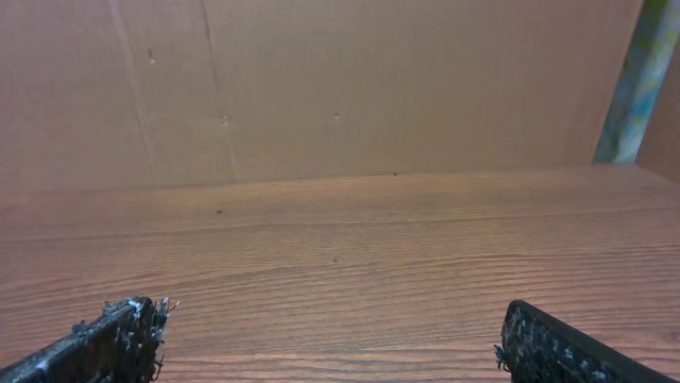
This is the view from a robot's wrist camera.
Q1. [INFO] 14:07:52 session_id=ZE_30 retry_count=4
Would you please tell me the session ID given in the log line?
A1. ZE_30

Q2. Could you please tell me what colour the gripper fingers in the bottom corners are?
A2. Black or very dark grey

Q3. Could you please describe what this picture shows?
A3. It shows a mostly bare brown surface with wood-like grain in front of a plain tan-brown upright panel, with two dark, rough-edged gripper fingers at the bottom corners and a narrow greenish-blue strip at the upper right.

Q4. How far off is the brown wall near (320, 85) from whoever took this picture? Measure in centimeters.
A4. ~57.4 cm.

